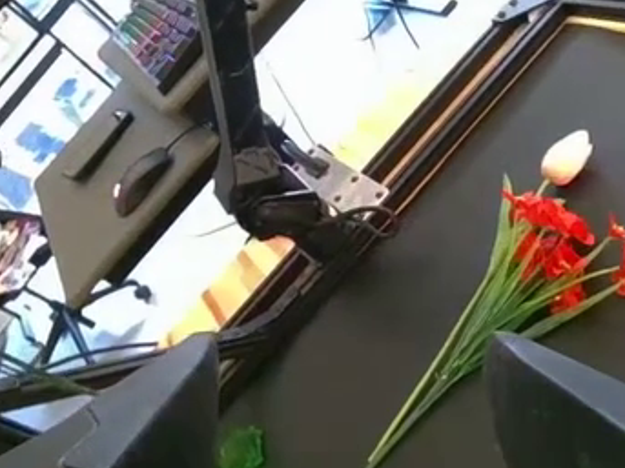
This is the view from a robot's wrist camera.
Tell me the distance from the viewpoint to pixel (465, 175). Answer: 62.1 centimetres
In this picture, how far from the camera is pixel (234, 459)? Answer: 58.1 centimetres
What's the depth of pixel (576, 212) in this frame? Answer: 51.1 centimetres
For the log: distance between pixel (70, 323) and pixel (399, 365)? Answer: 242.6 centimetres
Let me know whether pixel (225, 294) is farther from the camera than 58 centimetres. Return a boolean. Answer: true
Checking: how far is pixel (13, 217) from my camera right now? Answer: 238.4 centimetres
